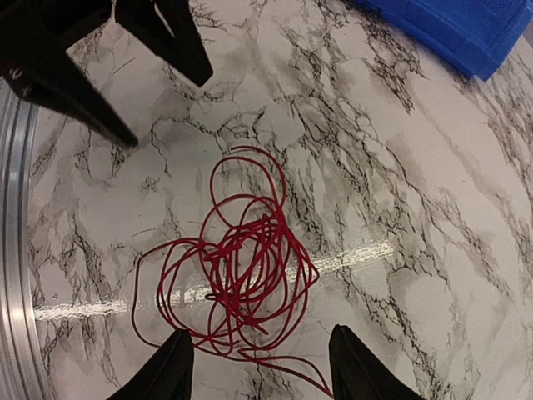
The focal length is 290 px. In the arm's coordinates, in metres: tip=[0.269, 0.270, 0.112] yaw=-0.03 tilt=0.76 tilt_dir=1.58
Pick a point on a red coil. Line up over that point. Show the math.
Red coil: at (245, 291)
Going straight down, the gripper lands at: (266, 315)
Error right in the picture ≈ -0.015 m
Error up in the picture ≈ 0.018 m
Picture right, in the arm's axes = (cos(yaw), sin(yaw)) = (cos(-0.03), sin(-0.03)) = (1.000, -0.030)
Picture up, in the arm's axes = (-sin(yaw), cos(yaw)) = (0.030, 1.000)
Move = error right × picture right + error up × picture up = -0.015 × (1.000, -0.030) + 0.018 × (0.030, 1.000) = (-0.014, 0.018) m
Goal = tip + move = (0.269, 0.270) + (-0.014, 0.018) = (0.255, 0.288) m
Length of the move = √((-0.014)² + 0.018²) = 0.023 m
Lined up to begin with (within 0.02 m)? 0.023 ≥ 0.02, so no
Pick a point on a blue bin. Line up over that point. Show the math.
Blue bin: at (472, 50)
Going straight down, the gripper lands at: (266, 315)
Error right in the picture ≈ 0.204 m
Error up in the picture ≈ 0.214 m
Picture right, in the arm's axes = (cos(yaw), sin(yaw)) = (cos(-0.03), sin(-0.03)) = (1.000, -0.030)
Picture up, in the arm's axes = (-sin(yaw), cos(yaw)) = (0.030, 1.000)
Move = error right × picture right + error up × picture up = 0.204 × (1.000, -0.030) + 0.214 × (0.030, 1.000) = (0.210, 0.208) m
Goal = tip + move = (0.269, 0.270) + (0.210, 0.208) = (0.479, 0.478) m
Length of the move = √(0.210² + 0.208²) = 0.296 m
Lined up to begin with (within 0.02 m)? 0.296 ≥ 0.02, so no
